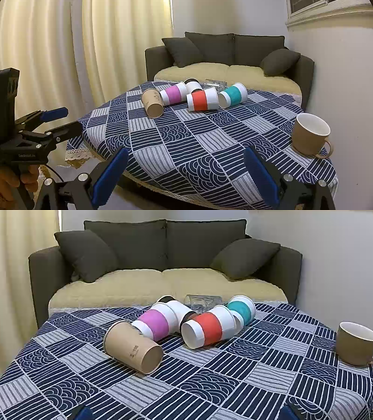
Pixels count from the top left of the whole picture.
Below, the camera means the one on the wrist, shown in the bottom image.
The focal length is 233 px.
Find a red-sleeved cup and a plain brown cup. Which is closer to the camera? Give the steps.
Red-sleeved cup: pixel (208, 328), depth ≈ 43.2 cm
Plain brown cup: pixel (132, 352), depth ≈ 35.3 cm
Depths: 35.3 < 43.2
Closer to the camera: plain brown cup
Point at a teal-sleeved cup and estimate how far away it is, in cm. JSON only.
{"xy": [241, 311], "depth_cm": 50.5}
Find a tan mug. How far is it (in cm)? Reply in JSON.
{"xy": [360, 343], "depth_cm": 36.4}
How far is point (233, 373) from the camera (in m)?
0.379
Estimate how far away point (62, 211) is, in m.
1.286
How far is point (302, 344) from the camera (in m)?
0.480
